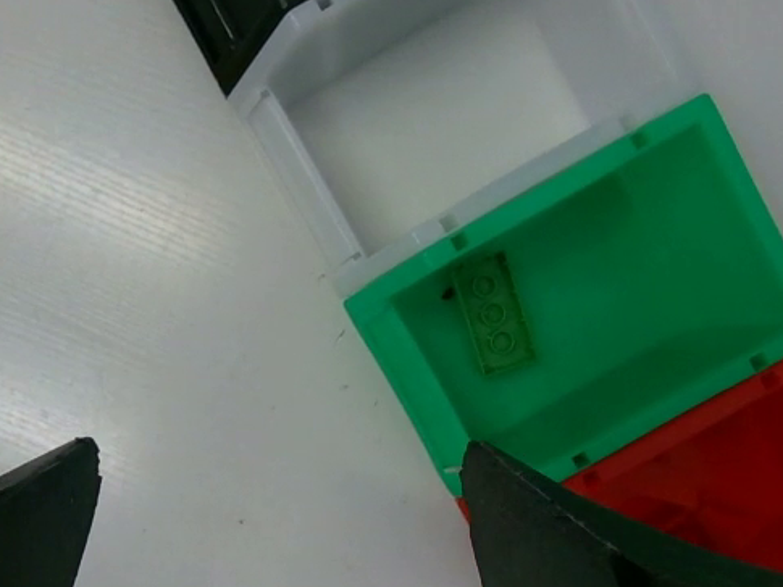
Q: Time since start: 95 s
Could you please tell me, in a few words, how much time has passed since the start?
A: 95 seconds
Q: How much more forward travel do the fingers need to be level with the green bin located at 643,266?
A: Approximately 191 mm.
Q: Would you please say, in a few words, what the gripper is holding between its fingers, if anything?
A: Nothing between its fingers
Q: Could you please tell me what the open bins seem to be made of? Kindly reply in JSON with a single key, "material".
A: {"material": "plastic"}
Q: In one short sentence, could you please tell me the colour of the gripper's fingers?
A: The gripper's fingers are black.
